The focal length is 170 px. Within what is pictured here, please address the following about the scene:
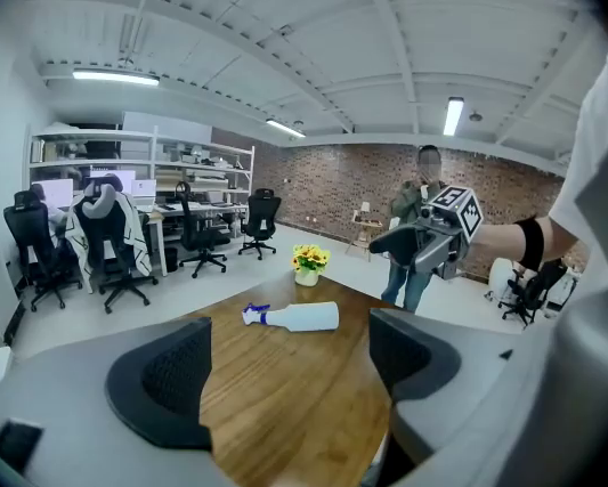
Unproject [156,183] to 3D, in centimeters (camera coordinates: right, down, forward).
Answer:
(-214.3, -86.8, 192.4)

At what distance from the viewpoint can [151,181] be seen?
5.301 ft

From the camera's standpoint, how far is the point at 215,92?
7.155 feet

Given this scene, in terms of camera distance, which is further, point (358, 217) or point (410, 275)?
point (358, 217)

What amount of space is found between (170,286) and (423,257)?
2179 mm

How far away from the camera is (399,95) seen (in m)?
1.950

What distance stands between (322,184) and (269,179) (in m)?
1.796

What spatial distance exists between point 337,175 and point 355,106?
1.615 m

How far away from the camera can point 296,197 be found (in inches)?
183.67

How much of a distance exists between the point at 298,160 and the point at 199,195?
281.7 centimetres

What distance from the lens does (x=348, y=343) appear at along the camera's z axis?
1.530 feet

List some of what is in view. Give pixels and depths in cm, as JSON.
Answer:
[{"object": "bottle", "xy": [306, 316], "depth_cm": 47.1}]

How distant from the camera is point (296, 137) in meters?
4.207

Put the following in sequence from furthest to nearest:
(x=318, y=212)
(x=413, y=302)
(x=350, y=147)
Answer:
1. (x=318, y=212)
2. (x=350, y=147)
3. (x=413, y=302)

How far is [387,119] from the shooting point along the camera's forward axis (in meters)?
2.814

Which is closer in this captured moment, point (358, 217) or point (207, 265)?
point (207, 265)

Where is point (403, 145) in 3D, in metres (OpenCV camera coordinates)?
(2.113, -2.014, 3.054)

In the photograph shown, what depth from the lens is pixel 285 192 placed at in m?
4.816
